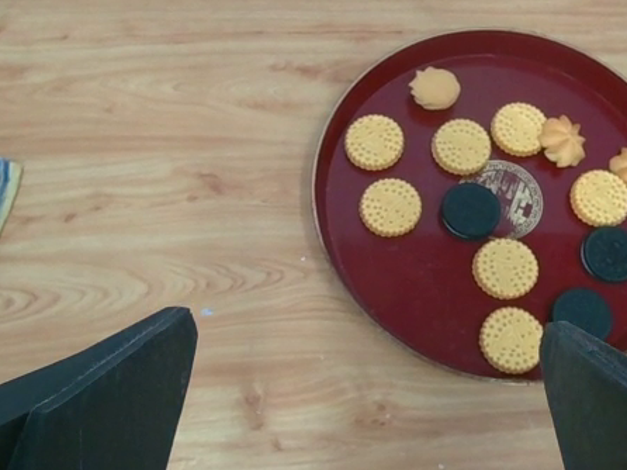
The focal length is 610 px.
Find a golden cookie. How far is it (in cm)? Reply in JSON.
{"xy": [376, 141], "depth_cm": 49.4}
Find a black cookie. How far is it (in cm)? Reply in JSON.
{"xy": [612, 255], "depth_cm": 46.9}
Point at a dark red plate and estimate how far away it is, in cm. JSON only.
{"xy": [404, 275], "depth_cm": 46.7}
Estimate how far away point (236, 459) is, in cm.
42.2
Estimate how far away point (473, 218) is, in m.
0.474
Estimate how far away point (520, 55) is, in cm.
53.2
